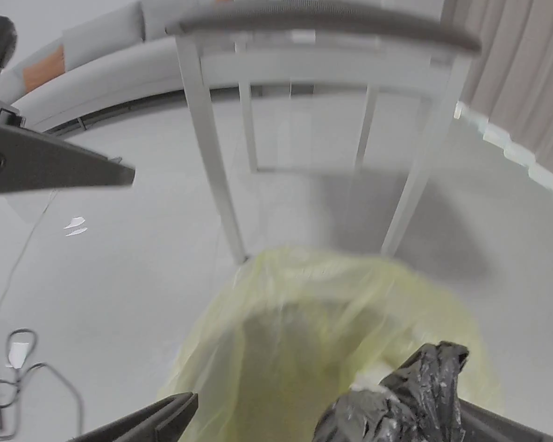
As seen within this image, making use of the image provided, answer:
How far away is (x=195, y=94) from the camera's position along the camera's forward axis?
0.989 ft

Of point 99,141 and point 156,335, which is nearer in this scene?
point 156,335

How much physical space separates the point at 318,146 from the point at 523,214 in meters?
0.800

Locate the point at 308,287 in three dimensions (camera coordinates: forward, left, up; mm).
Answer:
(192, -25, -54)

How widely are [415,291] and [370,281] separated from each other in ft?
0.130

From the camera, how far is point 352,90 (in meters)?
1.545

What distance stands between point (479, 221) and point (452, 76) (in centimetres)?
52.8

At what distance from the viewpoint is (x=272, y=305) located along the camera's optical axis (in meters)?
0.187

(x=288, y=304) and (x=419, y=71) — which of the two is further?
(x=419, y=71)

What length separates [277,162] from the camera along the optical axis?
2.727ft

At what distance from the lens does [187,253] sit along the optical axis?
56.3 cm

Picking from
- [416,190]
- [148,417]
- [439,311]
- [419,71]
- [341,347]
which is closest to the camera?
[148,417]

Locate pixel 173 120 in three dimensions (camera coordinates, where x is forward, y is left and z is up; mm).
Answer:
(1273, 554, 556)

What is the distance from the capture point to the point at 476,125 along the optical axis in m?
1.242

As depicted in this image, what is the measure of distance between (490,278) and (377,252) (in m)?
0.301

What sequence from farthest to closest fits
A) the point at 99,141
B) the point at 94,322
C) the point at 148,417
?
the point at 99,141, the point at 94,322, the point at 148,417

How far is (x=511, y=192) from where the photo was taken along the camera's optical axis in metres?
0.704

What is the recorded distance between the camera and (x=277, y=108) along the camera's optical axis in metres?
1.245

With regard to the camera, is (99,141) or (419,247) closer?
(419,247)

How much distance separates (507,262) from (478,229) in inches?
4.94

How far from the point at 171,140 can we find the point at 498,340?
132.4 cm

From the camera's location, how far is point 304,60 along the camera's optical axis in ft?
0.902

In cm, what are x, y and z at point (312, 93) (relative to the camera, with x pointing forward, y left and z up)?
(140.9, -19.6, 77.2)
